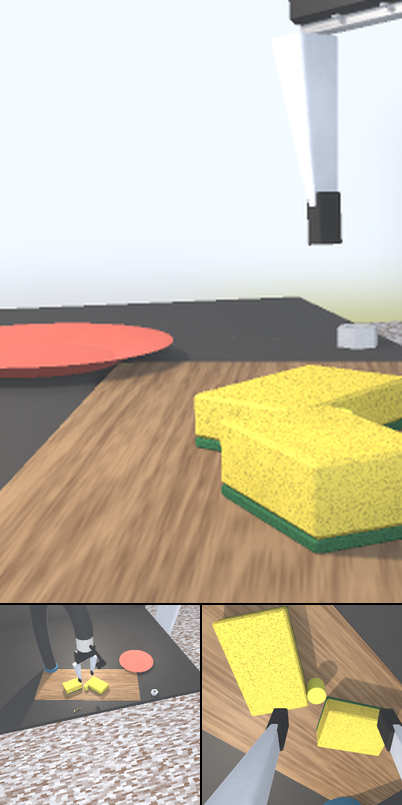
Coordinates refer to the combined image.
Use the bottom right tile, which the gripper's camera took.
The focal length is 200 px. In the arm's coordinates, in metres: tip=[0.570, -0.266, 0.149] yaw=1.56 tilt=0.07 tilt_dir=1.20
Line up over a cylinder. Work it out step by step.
Cylinder: pixel (316, 691)
Spot straight below the gripper: (322, 665)
Error right in the picture ~ -0.010 m
Error up in the picture ~ -0.022 m
Picture right, in the arm's axes = (cos(yaw), sin(yaw)) = (cos(1.56), sin(1.56)) = (0.011, 1.000)
Picture up, in the arm's axes = (-sin(yaw), cos(yaw)) = (-1.000, 0.011)
Move = error right * picture right + error up * picture up = -0.010 * (0.011, 1.000) + (-0.022) * (-1.000, 0.011) = (0.022, -0.010) m
New position = tip + move = (0.570, -0.266) + (0.022, -0.010) = (0.592, -0.276) m
Distance to move = sqrt(0.022**2 + (-0.010)**2) = 0.024 m
Lined up to begin with (within 0.02 m)? 0.024 >= 0.02, so no
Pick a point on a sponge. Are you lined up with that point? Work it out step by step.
Sponge: pixel (264, 659)
Spot straight below the gripper: (322, 665)
Error right in the picture ~ -0.066 m
Error up in the picture ~ 0.019 m
Picture right, in the arm's axes = (cos(yaw), sin(yaw)) = (cos(1.56), sin(1.56)) = (0.011, 1.000)
Picture up, in the arm's axes = (-sin(yaw), cos(yaw)) = (-1.000, 0.011)
Move = error right * picture right + error up * picture up = -0.066 * (0.011, 1.000) + 0.019 * (-1.000, 0.011) = (-0.020, -0.066) m
New position = tip + move = (0.570, -0.266) + (-0.020, -0.066) = (0.550, -0.332) m
Distance to move = sqrt((-0.020)**2 + (-0.066)**2) = 0.069 m
Lined up (within 0.02 m)? 0.069 >= 0.02, so no
